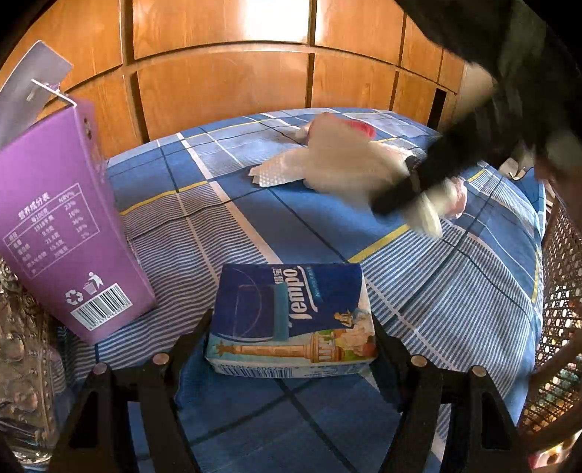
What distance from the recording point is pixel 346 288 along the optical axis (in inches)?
4.13

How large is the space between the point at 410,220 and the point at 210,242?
0.448 feet

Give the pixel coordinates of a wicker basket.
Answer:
(562,272)

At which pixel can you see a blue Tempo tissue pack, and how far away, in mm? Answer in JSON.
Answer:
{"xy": [291, 309], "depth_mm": 97}

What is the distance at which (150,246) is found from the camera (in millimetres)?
151

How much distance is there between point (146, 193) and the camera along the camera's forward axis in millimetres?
202

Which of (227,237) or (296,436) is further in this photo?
(227,237)

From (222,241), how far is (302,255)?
58mm

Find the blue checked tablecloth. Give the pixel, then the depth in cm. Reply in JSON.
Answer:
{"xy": [439, 291], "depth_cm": 13.3}

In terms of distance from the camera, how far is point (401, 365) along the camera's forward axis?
6.7 cm

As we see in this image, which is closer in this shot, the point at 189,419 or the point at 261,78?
the point at 189,419

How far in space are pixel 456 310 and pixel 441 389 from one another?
97 mm

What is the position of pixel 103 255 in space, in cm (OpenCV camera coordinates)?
(-8.1, 0.6, 7.3)

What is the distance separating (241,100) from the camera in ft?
1.33

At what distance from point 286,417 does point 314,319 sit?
0.05 metres

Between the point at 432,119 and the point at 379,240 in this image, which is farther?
the point at 432,119

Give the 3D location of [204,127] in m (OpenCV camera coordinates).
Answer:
(-0.153, -0.198, 0.353)

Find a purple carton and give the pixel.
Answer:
[57,217]

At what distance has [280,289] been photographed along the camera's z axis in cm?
10.4

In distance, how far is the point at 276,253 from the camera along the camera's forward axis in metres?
0.15

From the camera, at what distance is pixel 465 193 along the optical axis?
17.3 centimetres
